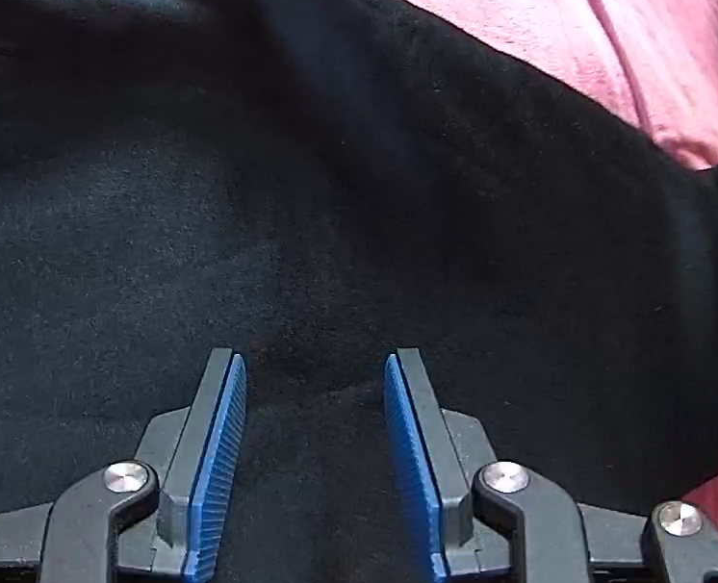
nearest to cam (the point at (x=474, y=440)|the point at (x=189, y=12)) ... the point at (x=474, y=440)
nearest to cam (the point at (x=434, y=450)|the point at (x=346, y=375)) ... the point at (x=434, y=450)
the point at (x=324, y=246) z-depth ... 171 mm
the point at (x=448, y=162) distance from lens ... 194 mm
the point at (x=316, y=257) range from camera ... 169 mm
